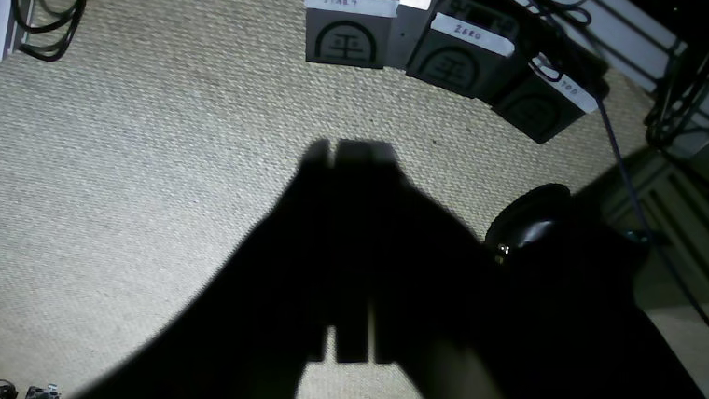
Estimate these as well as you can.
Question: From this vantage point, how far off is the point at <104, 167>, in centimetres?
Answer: 79.7 cm

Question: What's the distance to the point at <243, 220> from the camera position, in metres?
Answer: 0.862 m

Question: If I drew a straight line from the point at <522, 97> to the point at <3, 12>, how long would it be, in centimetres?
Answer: 62.6 cm

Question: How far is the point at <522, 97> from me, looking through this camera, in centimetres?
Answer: 63.1 cm

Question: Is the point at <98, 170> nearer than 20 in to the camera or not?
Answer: no

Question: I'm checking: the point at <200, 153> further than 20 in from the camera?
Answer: yes

